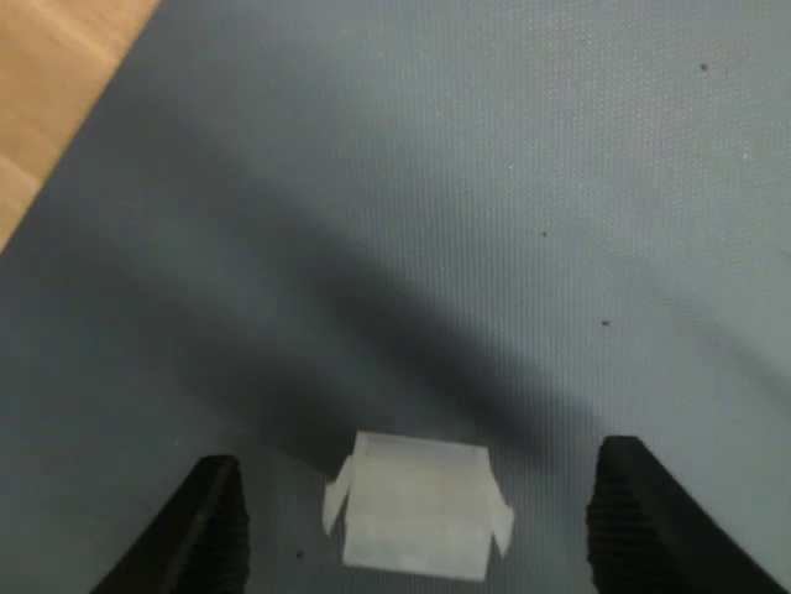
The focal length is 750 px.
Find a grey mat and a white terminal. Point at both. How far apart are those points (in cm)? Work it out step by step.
Grey mat: at (494, 186), depth: about 13.0 cm
White terminal: at (415, 520), depth: about 12.2 cm
Offset in the image plane: about 5.7 cm
Depth offset = 13.0 - 12.2 = 0.8 cm
Distance = sqrt(offset in the image plane^2 + depth offset^2) = sqrt(5.7^2 + 0.8^2) = 5.8 cm
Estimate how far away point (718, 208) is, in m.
0.128
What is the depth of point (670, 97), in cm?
12.4
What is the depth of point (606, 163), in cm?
12.8
